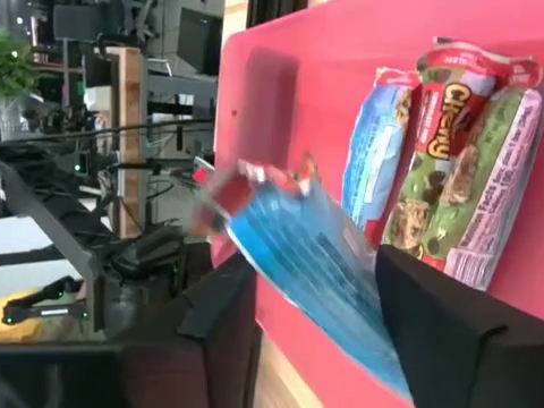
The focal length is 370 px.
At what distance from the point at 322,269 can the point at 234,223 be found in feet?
0.083

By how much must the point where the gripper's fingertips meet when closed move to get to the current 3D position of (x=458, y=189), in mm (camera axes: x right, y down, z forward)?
(63, -24, 43)

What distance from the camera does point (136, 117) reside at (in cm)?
125.5

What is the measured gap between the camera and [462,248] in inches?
5.95

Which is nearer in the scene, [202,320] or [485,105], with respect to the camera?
[202,320]

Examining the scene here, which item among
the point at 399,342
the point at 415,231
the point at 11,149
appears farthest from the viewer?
the point at 11,149

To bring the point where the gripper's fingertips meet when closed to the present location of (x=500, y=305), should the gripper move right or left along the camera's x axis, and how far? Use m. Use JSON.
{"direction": "right", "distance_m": 0.028}

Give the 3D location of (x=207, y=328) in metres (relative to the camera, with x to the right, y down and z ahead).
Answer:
(-0.010, 0.020, 0.062)

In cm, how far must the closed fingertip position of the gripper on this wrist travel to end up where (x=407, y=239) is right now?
9.1

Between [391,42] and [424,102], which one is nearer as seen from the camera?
[424,102]

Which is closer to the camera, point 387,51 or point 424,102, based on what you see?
point 424,102

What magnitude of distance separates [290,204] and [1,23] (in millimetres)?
5229

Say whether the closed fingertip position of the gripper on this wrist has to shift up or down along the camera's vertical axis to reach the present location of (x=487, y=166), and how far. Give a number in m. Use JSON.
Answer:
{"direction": "up", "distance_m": 0.032}

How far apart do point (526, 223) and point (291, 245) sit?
12.0 centimetres

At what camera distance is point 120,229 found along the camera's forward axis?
1411 millimetres

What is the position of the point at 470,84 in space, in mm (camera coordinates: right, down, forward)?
(84, -50, 150)

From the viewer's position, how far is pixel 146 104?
1258 mm

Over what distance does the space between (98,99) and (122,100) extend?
301mm

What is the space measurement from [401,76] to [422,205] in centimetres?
7.7

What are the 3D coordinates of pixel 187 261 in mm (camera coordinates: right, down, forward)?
(-76, 52, 340)

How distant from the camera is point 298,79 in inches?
12.02

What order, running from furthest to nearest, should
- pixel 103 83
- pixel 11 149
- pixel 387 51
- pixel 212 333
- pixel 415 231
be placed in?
1. pixel 103 83
2. pixel 11 149
3. pixel 387 51
4. pixel 415 231
5. pixel 212 333

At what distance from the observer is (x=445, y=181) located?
0.535ft

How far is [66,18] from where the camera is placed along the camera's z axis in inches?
165.14

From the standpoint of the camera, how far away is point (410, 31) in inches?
6.71

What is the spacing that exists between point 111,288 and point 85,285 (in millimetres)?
37

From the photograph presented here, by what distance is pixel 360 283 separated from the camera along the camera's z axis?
0.321ft
